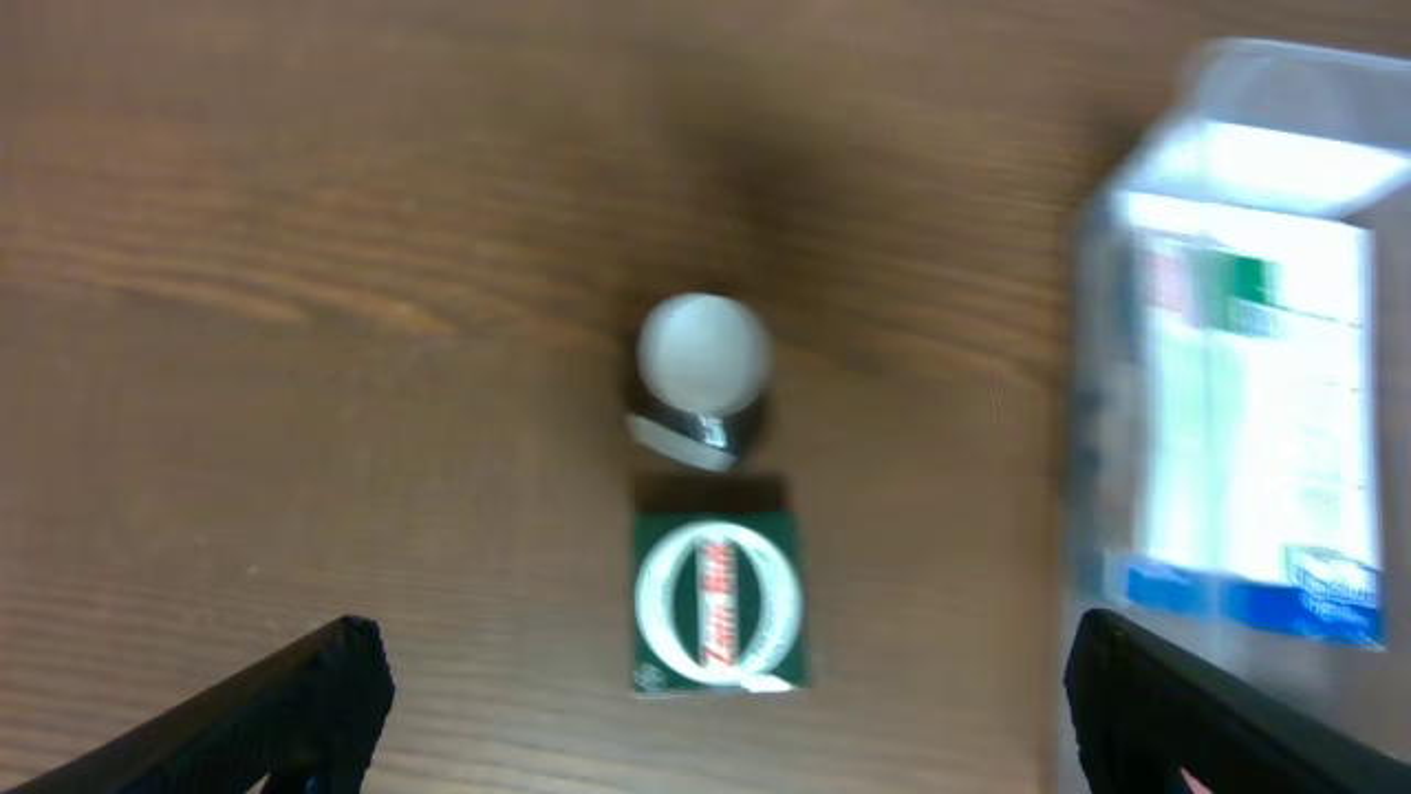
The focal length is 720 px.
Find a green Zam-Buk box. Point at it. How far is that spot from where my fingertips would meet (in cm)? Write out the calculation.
Where the fingertips would meet: pixel (703, 651), depth ≈ 9.5 cm
Green Zam-Buk box: pixel (717, 585), depth ≈ 25.9 cm
Forward = object depth - fingertip depth = 25.9 - 9.5 = 16.4 cm
Right of the fingertips ≈ 0.4 cm
Down from the fingertips ≈ 3.4 cm
Total distance = sqrt(forward^2 + right^2 + down^2) = sqrt(16.4^2 + 0.4^2 + 3.4^2) = 16.8 cm
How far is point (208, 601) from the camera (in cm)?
26.9
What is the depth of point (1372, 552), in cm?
26.9
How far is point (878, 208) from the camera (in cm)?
32.3
